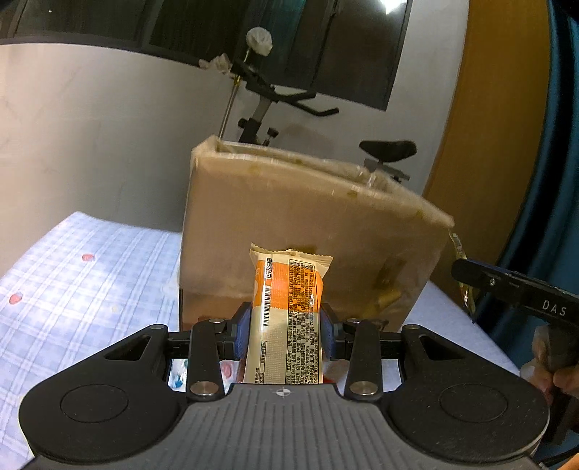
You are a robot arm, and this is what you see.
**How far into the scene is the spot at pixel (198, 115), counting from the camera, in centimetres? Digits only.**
136.2

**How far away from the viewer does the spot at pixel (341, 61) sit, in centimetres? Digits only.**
130.2

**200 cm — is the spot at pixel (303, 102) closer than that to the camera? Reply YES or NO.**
YES

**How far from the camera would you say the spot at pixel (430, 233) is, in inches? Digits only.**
10.6

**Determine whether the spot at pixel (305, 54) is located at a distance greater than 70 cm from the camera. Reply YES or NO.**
YES

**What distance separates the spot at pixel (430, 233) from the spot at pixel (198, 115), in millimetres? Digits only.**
1449

